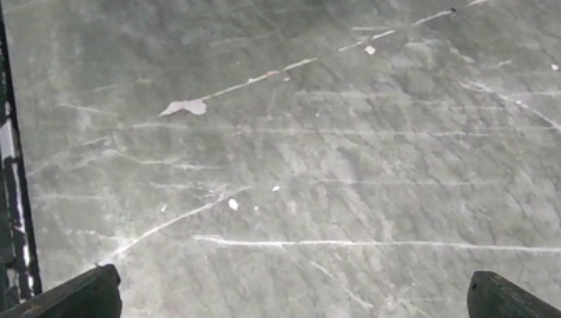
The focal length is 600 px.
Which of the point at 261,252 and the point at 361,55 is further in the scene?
the point at 361,55

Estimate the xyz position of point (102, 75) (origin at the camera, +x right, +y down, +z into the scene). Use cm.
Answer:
(-12.9, -6.0, 45.2)

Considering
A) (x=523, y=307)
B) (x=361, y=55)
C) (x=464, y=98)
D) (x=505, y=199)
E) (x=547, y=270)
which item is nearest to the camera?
(x=523, y=307)

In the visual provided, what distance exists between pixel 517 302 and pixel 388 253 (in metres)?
0.244

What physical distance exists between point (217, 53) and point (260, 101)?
5.4 centimetres

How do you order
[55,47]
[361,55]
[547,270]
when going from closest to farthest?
[547,270]
[361,55]
[55,47]

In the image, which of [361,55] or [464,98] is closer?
[464,98]

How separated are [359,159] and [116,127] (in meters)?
0.173

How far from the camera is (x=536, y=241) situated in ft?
1.116

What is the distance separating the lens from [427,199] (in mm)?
364

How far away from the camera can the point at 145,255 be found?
15.06 inches

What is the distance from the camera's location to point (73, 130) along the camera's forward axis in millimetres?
435

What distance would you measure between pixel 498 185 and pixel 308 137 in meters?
0.124

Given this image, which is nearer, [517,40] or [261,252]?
[261,252]

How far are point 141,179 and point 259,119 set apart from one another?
8.8cm

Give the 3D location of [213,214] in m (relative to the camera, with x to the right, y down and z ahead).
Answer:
(-0.042, 0.036, 0.386)

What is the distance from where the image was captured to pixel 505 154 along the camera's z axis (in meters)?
0.368

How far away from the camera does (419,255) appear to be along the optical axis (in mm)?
350

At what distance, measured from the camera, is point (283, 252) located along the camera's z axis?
0.366 m

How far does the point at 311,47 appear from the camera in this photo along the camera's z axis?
1.407ft

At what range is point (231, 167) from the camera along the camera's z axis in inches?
15.68

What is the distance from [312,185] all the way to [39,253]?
0.184 metres

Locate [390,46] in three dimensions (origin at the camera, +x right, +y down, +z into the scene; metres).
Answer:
(0.076, -0.077, 0.418)
